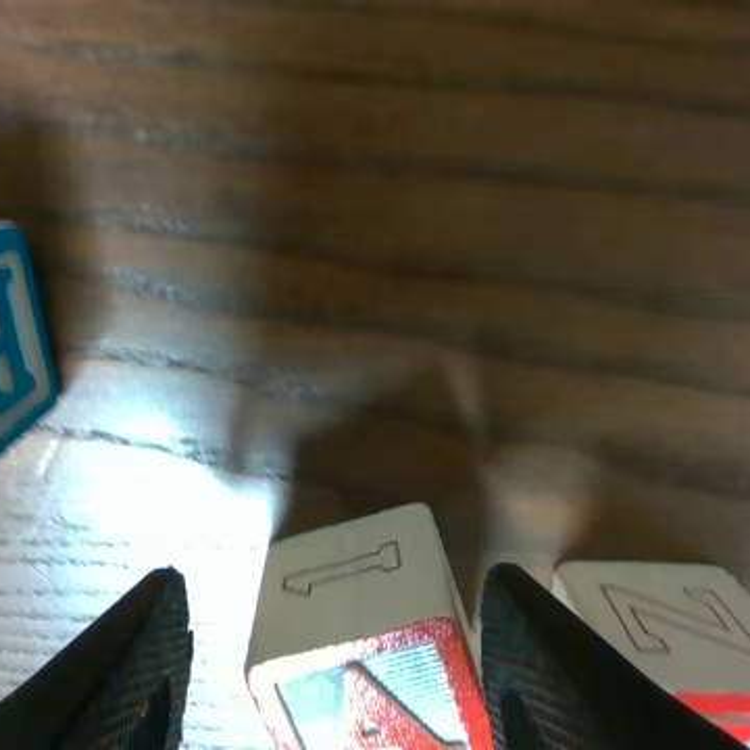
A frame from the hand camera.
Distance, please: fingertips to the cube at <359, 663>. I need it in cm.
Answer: 0.8 cm in a straight line.
